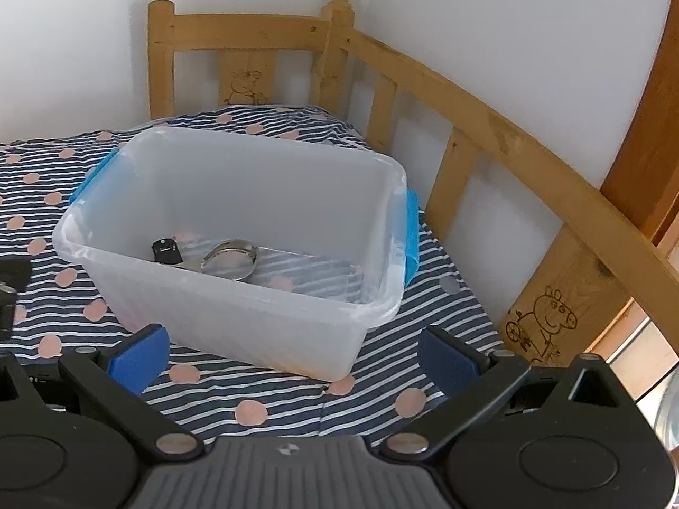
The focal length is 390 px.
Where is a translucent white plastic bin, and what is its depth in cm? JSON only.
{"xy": [327, 203], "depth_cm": 38.6}
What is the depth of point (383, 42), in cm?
55.2
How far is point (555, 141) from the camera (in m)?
0.290
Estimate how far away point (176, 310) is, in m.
0.291
